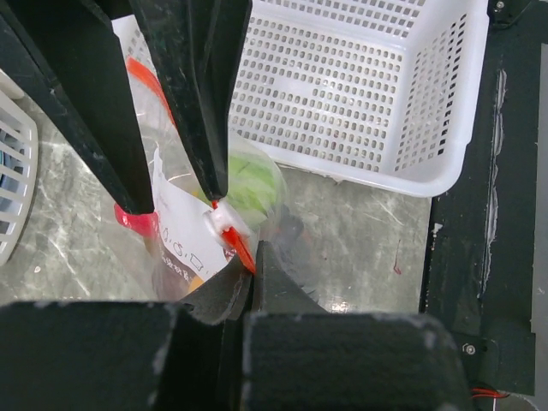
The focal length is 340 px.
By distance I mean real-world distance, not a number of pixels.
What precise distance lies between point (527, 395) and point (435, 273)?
156mm

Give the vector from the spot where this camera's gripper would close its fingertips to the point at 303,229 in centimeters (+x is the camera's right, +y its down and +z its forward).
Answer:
(4.2, 0.8, 24.2)

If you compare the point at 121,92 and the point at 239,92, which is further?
the point at 239,92

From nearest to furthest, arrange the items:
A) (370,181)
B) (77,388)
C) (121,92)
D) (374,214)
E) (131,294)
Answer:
(77,388) → (121,92) → (370,181) → (131,294) → (374,214)

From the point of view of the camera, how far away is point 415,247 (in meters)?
0.391

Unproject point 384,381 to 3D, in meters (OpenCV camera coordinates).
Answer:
(0.010, 0.015, 0.029)

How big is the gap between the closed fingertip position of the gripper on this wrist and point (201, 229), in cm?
3.6

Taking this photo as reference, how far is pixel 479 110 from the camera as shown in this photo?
0.424 metres

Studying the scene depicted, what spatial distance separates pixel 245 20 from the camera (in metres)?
0.121

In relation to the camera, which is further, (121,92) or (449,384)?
(121,92)

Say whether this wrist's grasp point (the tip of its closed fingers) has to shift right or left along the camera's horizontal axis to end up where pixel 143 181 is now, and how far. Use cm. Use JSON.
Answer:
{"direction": "left", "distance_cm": 4.0}

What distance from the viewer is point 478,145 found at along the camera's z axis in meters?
0.415

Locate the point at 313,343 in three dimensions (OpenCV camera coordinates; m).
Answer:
(0.004, 0.013, 0.031)

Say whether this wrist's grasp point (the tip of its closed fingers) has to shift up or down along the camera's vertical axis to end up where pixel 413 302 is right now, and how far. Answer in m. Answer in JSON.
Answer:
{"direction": "down", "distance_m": 0.090}

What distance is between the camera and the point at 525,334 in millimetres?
371

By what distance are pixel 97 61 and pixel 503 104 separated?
0.484 m

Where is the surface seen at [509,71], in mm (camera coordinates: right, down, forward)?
(310, -179, 435)

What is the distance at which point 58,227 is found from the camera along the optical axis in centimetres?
38.3

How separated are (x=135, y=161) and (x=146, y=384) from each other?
99mm

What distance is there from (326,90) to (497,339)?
13.80 inches

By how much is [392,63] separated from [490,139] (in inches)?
6.15

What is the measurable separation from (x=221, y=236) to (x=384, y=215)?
318 mm

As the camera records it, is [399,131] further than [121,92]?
Yes

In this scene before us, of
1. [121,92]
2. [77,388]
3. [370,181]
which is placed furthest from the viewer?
[370,181]

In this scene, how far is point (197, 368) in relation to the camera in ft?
0.158

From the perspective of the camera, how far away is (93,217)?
38.6 cm

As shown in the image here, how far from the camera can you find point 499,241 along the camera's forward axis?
1.283ft
